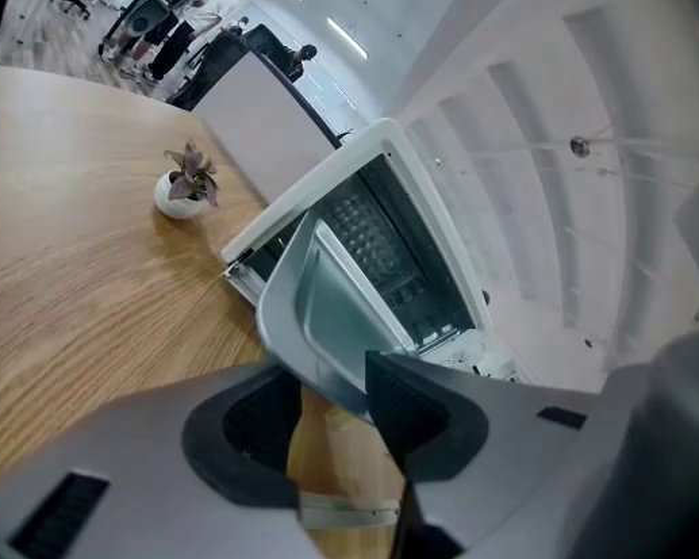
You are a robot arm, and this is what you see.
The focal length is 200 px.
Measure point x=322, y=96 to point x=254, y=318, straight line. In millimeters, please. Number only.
5314
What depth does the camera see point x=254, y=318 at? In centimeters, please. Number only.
25.1
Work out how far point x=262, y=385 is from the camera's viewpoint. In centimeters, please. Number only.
6.6
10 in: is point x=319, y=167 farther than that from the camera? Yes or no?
No.
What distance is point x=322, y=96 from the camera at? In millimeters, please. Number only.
3528
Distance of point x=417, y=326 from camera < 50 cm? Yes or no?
Yes.
